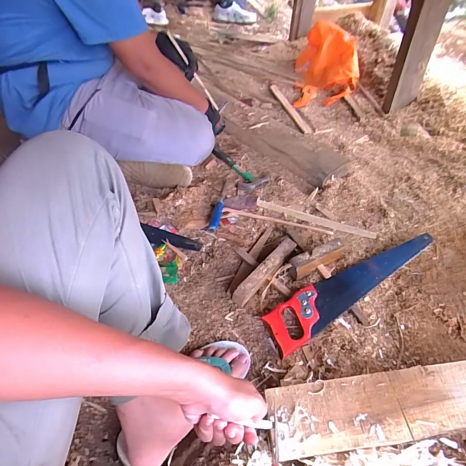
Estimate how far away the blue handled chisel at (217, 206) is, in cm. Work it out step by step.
Endpoints: (227, 178), (211, 233)
Real span ≈ 15.8 cm
Apparent span = √((227 - 211)² + (233 - 178)²) = 57 px
Focal length ≈ 310 px
Distance from the camera = focal length · real span / apparent span = 310 · 15.8 / 57 = 85.9 cm
